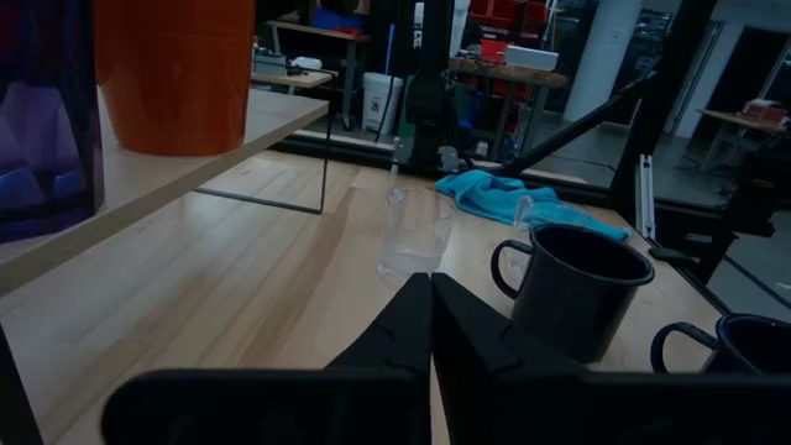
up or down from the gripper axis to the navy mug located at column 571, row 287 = down
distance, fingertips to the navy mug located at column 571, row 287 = 24.3 cm
